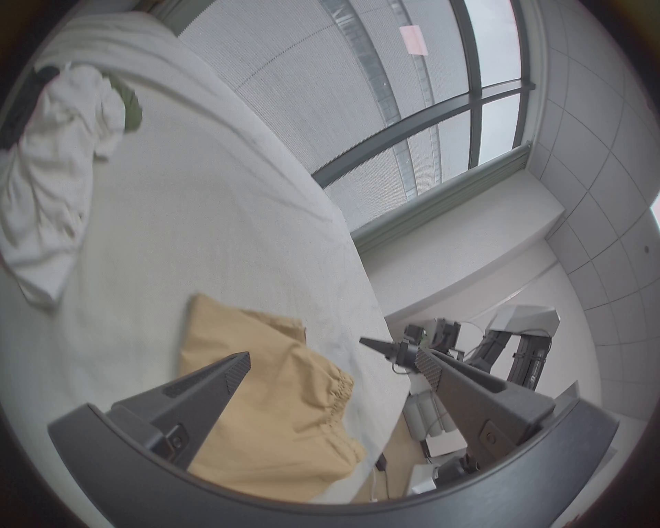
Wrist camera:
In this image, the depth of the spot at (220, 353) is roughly 0.14 m.
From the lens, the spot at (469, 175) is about 1.43 m away.
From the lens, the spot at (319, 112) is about 0.94 m away.
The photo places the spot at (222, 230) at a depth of 0.26 m.
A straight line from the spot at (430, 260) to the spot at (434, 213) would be 0.54 m long.
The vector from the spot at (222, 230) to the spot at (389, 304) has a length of 1.91 m.
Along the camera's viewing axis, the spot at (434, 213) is 1.80 m out.
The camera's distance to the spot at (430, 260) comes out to 1.80 m.
